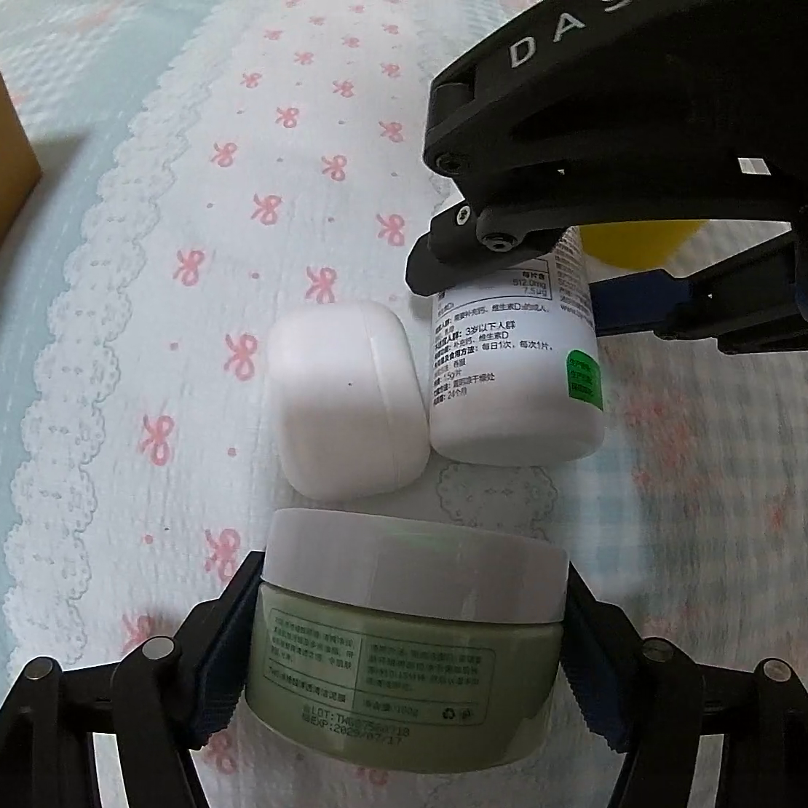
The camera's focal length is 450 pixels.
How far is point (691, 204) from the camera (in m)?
0.064
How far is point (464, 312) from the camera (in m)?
0.117
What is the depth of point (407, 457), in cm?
12.6
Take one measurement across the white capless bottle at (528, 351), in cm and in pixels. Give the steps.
Physical size ≈ 4.6 cm
Endpoints: (431, 360), (597, 345)
Size in the image = √((597 - 431)² + (360 - 345)²) = 167 px
